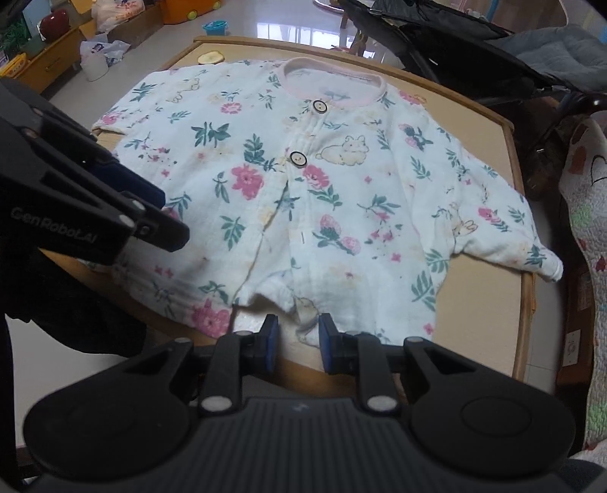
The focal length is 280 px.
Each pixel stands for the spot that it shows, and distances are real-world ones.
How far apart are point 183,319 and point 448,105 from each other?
1.250 ft

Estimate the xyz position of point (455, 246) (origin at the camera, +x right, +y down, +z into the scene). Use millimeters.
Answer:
(123, -6, 198)

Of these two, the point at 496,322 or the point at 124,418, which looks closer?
the point at 124,418

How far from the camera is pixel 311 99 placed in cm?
26.5

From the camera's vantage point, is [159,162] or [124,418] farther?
[159,162]

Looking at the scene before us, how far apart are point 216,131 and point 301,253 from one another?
0.471ft

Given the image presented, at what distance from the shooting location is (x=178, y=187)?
0.689ft

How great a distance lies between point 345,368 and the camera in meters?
0.099

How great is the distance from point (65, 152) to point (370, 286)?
0.656 feet

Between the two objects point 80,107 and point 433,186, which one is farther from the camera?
point 80,107

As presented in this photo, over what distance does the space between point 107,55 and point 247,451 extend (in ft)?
6.545

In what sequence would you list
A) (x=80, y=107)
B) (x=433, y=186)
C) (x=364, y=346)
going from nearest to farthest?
(x=364, y=346) → (x=433, y=186) → (x=80, y=107)

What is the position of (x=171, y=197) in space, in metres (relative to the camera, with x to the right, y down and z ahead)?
(-0.100, -0.044, 0.204)

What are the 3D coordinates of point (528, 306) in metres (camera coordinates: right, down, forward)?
(0.203, 0.047, 0.185)

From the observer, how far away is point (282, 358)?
0.544 ft

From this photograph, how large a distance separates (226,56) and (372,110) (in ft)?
0.750

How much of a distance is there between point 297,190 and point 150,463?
200 mm

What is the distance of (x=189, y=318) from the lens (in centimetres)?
16.8

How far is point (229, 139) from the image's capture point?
0.760ft

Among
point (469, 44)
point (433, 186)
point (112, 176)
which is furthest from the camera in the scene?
point (469, 44)

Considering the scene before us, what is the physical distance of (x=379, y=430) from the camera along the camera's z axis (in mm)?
44

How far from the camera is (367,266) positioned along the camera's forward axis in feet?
0.604

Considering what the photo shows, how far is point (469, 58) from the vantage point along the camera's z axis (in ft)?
1.437
